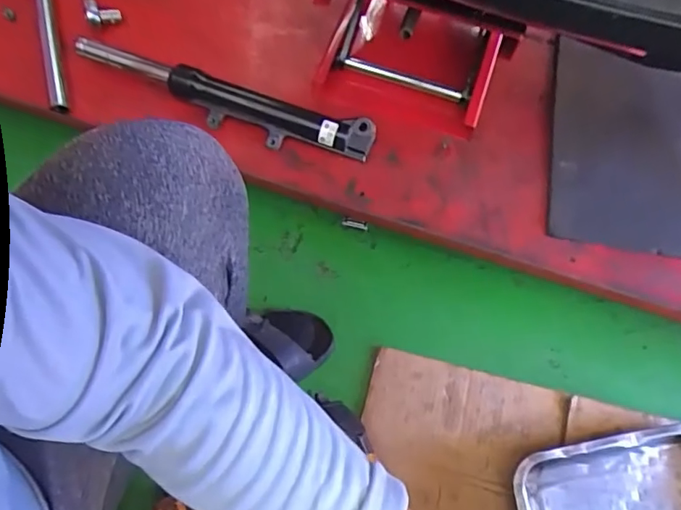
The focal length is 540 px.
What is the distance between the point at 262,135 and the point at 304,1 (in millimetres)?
221

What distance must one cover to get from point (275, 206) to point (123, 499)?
1.473ft

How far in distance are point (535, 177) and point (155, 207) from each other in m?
0.552

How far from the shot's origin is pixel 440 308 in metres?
0.791

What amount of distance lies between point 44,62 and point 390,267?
1.878 ft

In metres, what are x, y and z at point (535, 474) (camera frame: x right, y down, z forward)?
(0.252, 0.285, 0.698)

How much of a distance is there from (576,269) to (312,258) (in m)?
0.367

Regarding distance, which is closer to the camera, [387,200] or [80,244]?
[80,244]

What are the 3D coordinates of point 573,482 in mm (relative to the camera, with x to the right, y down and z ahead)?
(303, 295, 699)

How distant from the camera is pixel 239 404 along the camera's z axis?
0.963 ft

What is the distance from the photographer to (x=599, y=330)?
797mm

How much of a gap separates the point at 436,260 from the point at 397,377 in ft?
0.605

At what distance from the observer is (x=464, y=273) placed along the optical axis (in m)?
0.803

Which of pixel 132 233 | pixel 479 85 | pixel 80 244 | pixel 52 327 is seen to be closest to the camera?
pixel 52 327

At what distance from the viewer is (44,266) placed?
0.261 metres

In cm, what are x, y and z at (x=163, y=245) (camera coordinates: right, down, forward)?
(-11.1, -0.6, 33.5)

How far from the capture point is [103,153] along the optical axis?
0.332m

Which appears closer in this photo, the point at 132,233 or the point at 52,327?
the point at 52,327

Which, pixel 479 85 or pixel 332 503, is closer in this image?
pixel 332 503

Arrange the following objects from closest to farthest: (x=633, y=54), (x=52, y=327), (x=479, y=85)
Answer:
(x=52, y=327), (x=633, y=54), (x=479, y=85)

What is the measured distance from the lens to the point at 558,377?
78.4cm

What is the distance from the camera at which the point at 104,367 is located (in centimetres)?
27.0

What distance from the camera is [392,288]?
80.5cm
